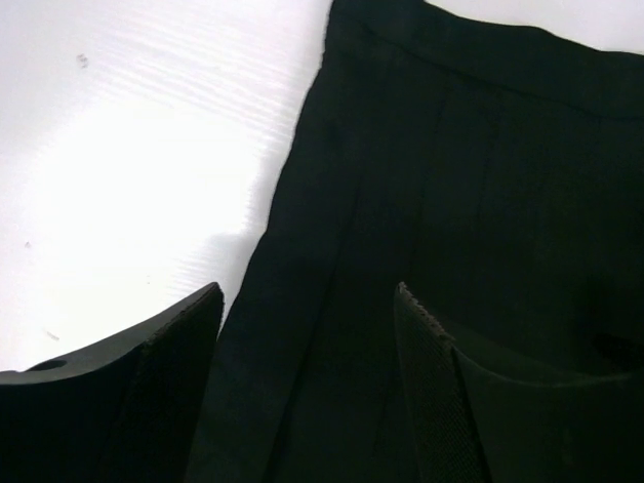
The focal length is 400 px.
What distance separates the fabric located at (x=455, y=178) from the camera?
Estimated at 27.6 cm.

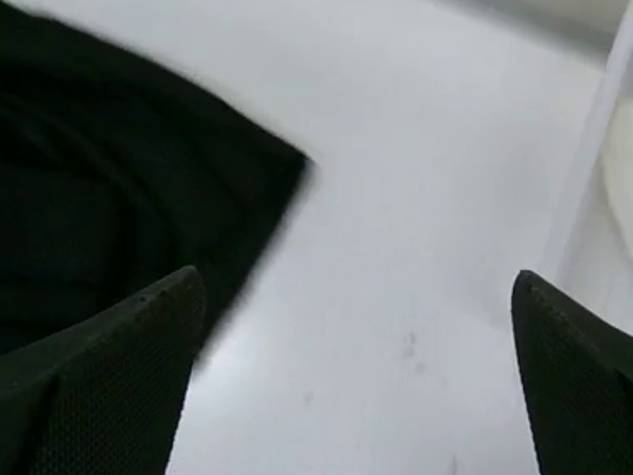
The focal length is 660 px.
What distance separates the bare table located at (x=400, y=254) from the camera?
Estimated at 51.9 cm.

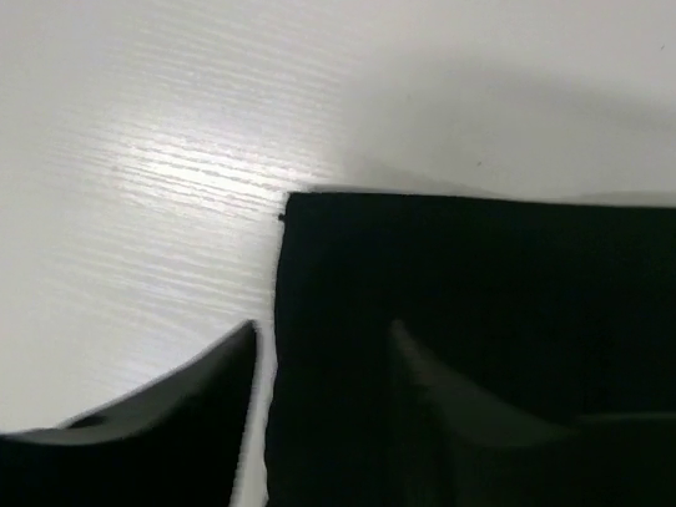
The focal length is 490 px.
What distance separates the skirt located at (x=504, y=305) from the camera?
Estimated at 20.2 cm.

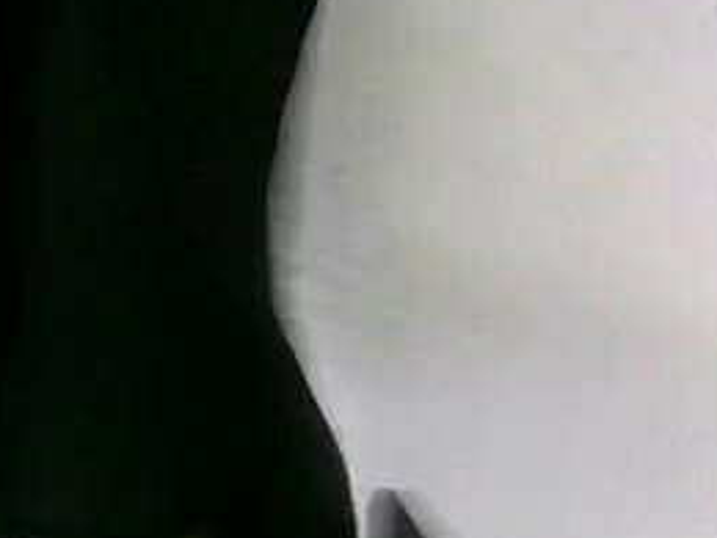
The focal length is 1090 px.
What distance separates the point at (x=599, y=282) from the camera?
Estimated at 21.9 cm.

